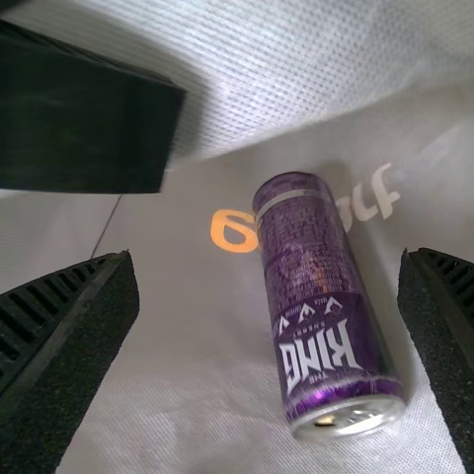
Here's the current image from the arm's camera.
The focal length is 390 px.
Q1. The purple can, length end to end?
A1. 15.1 centimeters.

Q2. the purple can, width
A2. 5.0 centimeters.

